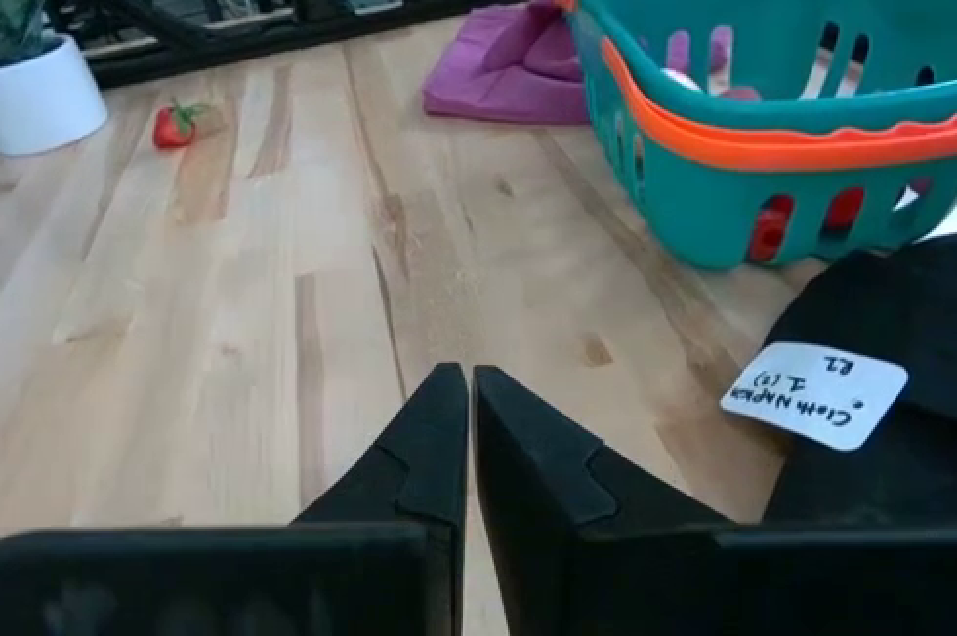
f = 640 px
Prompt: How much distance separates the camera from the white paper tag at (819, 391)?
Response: 20.8 cm

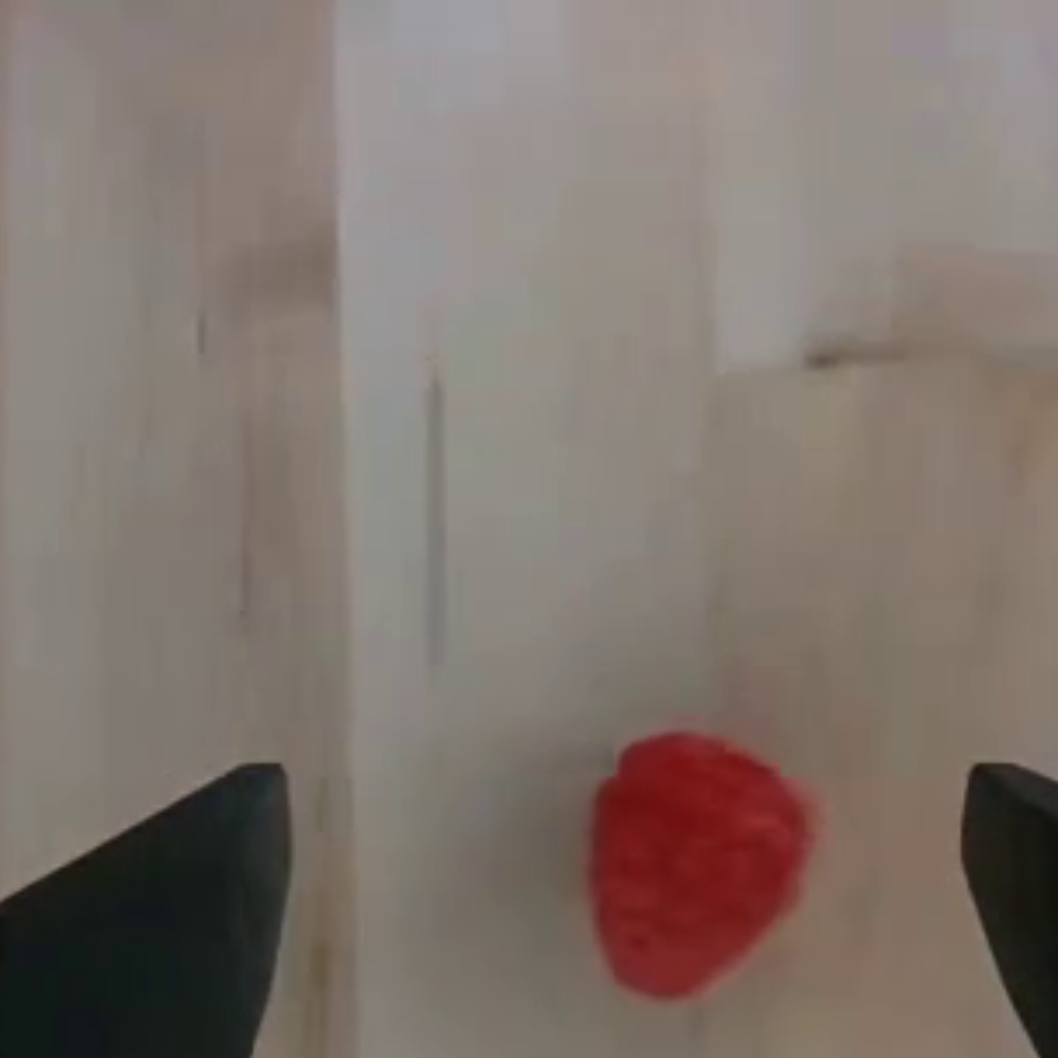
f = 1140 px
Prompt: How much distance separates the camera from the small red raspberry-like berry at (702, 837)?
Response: 11.4 cm

